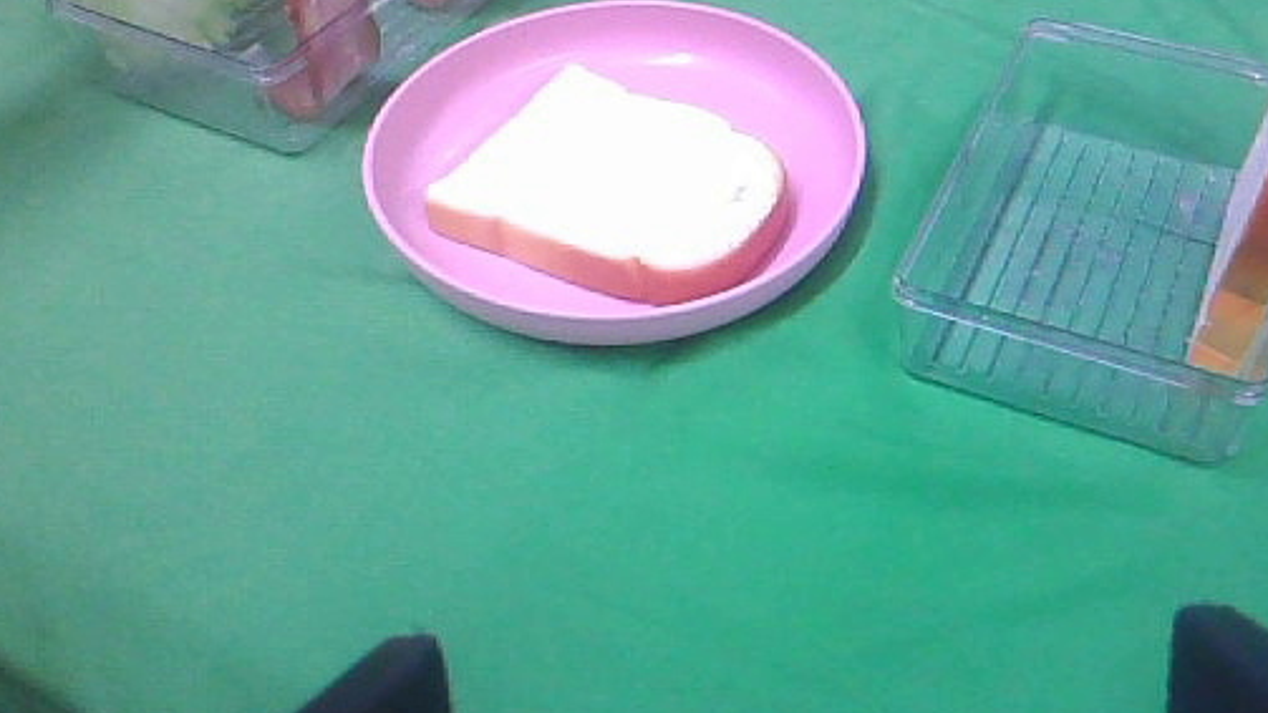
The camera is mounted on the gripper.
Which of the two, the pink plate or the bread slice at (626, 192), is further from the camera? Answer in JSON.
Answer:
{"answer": "pink plate"}
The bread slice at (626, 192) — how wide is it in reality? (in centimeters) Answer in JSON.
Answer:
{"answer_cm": 13.0}
